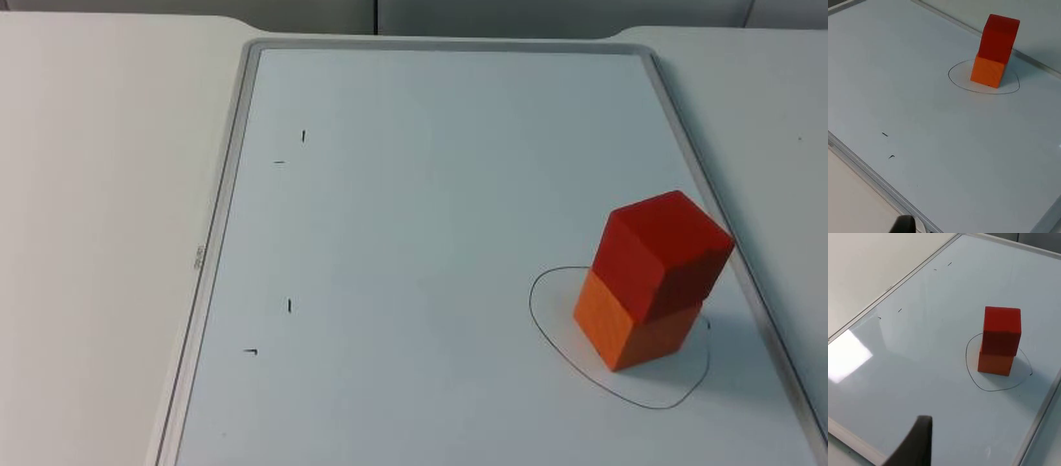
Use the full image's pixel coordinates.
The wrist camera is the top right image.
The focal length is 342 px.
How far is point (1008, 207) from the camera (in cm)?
43.6
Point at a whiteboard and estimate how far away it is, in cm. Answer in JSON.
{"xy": [918, 112], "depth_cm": 53.8}
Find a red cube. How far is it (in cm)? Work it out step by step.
Location: (1000, 38)
Edges: (991, 59), (1004, 17)
Span in pixels = sqrt((1004 - 991)**2 + (59 - 17)**2) = 44 px
Real span ~ 6.8 cm
Distance from the camera = focal length * real span / span in pixels = 342 * 6.8 / 44 = 52.9 cm
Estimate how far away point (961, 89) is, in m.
0.580
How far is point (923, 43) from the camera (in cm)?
66.3
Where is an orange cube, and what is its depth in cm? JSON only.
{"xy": [989, 70], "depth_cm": 56.5}
